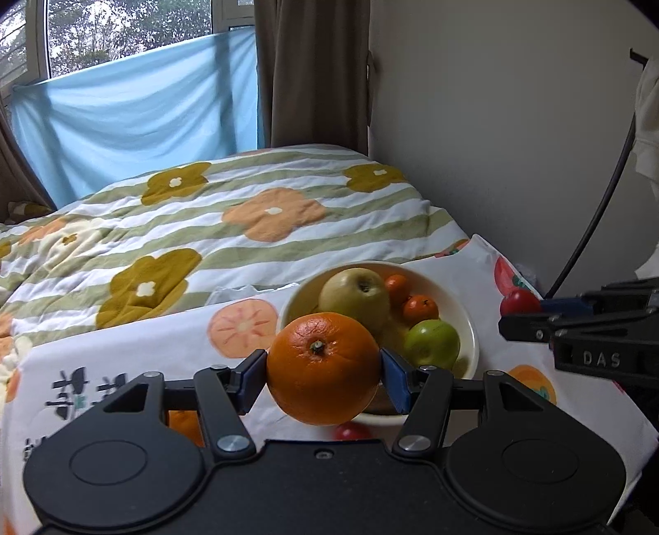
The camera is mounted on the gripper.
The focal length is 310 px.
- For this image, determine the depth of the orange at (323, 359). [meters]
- 0.125 meters
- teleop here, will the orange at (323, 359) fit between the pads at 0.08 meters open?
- yes
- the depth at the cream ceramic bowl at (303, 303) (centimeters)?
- 32.5 centimeters
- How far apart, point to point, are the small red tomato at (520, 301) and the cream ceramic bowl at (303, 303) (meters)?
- 0.215 meters
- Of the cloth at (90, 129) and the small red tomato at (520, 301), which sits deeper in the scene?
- the cloth
